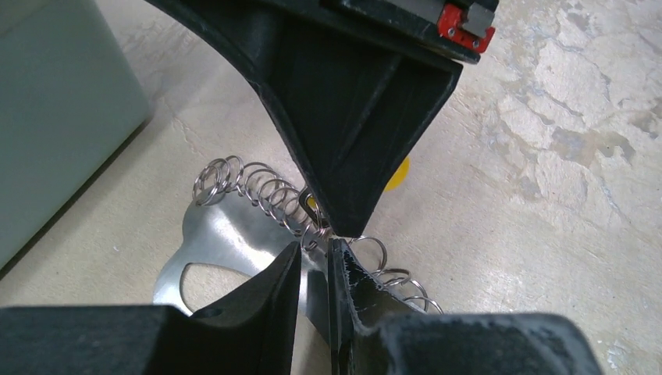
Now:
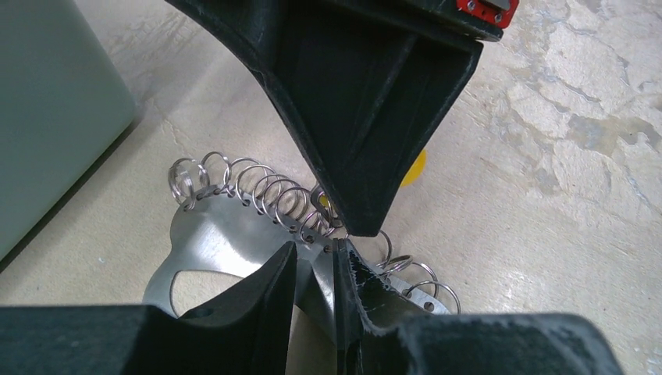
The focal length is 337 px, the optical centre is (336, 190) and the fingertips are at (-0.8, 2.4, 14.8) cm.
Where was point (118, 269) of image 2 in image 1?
[132, 258]
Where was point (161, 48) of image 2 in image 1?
[171, 48]
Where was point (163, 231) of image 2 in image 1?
[174, 223]
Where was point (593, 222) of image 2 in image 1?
[569, 227]
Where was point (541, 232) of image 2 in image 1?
[521, 235]
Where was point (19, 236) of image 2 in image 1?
[40, 224]
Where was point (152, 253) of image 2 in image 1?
[164, 244]
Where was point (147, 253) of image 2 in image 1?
[159, 243]
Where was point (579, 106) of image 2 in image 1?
[563, 119]
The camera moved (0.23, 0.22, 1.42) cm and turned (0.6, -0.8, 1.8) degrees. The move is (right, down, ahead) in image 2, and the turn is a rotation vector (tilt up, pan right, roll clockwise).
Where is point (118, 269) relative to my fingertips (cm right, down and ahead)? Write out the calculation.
Same point in image 1: (132, 258)
Lens distortion: small
With the camera's turn undone = (132, 258) rotated by (-0.6, 0.8, -1.8) degrees = (140, 267)
Shift in x = 140 − 118 = 22 px
Pixels from centre = 140 − 336 = -196 px
Depth = (focal length × move right − pixels from centre × move ahead) ÷ shift = (337 × 0.23 − (-196) × 1.42) ÷ 22 = (77.51 − (-278.32)) ÷ 22 = 355.83 ÷ 22 = 16.2 cm
Right of the camera ≈ -10.6 cm
Down from the camera ≈ 3.9 cm
From the fingertips = (right, down, depth) − fingertips = (-10.6, 3.9, 16.2) − (-0.8, 2.4, 14.8) = (-9.8, 1.5, 1.4) cm
Between the fingers? no
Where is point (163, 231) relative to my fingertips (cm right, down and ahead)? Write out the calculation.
Same point in image 1: (174, 223)
Lens distortion: small
With the camera's turn undone = (174, 223) rotated by (-0.6, 0.8, -1.8) degrees = (181, 231)
Shift in x = 181 − 163 = 18 px
Pixels from centre = 181 − 336 = -155 px
Depth = (focal length × move right − pixels from centre × move ahead) ÷ shift = (337 × 0.23 − (-155) × 1.42) ÷ 18 = (77.51 − (-220.1)) ÷ 18 = 297.61 ÷ 18 = 16.5 cm
Right of the camera = (x − centre x) × depth ÷ focal length = (163 − 336) × 16.5 ÷ 337 = -8.5 cm
Down from the camera = (y − centre y) × depth ÷ focal length = (231 − 190) × 16.5 ÷ 337 = 2.0 cm
From the fingertips = (right, down, depth) − fingertips = (-8.5, 2.0, 16.5) − (-0.8, 2.4, 14.8) = (-7.7, -0.4, 1.7) cm
Between the fingers? no
